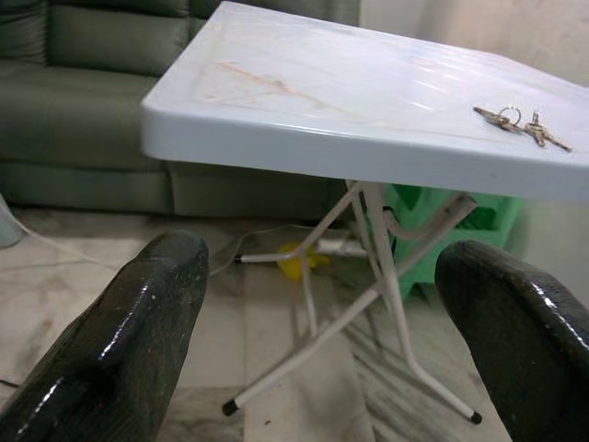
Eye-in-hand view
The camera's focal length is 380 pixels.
farther from camera: the surface at 502,220 than the surface at 548,306?
A: Yes
B: No
A
Check which of the surface at 334,104 and the surface at 476,273 is farther from the camera.
A: the surface at 334,104
B: the surface at 476,273
A
Quick check: how far is the surface at 334,104 from the surface at 476,273?
A: 160 mm
B: 311 mm
B
From the camera, how far is the surface at 224,118?
A: 474 mm
B: 293 mm
B
What's the distance from my viewpoint to the surface at 544,273?
A: 74 mm
B: 226 mm
C: 394 mm
D: 130 mm
A
